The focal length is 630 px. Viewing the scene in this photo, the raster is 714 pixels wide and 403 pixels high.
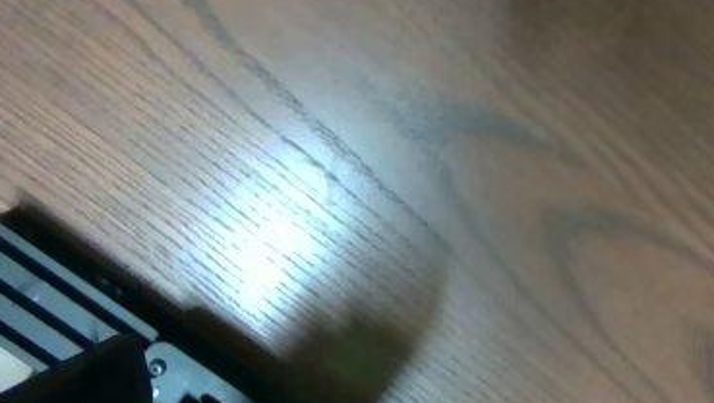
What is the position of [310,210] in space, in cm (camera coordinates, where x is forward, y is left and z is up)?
(34.9, 2.3, -0.4)

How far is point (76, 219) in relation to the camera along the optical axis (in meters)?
0.371

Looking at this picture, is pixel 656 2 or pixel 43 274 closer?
pixel 656 2

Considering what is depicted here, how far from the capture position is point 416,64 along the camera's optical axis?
0.320 meters

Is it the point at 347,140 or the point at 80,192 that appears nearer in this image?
the point at 347,140

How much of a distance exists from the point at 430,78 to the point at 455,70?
14 millimetres

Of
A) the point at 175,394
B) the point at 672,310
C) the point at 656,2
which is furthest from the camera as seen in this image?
the point at 175,394

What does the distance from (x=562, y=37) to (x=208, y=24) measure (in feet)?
0.599

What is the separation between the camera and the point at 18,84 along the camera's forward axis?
1.169ft

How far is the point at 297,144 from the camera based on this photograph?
1.118 feet

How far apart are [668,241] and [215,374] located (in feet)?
0.827

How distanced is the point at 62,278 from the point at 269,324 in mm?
110

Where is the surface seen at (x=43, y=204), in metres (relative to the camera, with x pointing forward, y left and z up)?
(0.372, 0.169, 0.000)

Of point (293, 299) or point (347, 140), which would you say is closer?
point (347, 140)

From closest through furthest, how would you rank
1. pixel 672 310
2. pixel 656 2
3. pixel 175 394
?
pixel 656 2 → pixel 672 310 → pixel 175 394

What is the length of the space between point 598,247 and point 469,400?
11.5 centimetres

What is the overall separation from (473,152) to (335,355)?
0.458 feet

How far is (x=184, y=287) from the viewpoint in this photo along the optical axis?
0.371 metres

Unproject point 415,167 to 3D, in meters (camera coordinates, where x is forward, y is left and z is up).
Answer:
(0.334, -0.032, 0.018)

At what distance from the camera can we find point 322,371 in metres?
0.371

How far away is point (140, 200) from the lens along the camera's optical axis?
0.362 metres

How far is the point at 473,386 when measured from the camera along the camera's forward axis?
0.360m

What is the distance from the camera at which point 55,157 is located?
36.4 cm
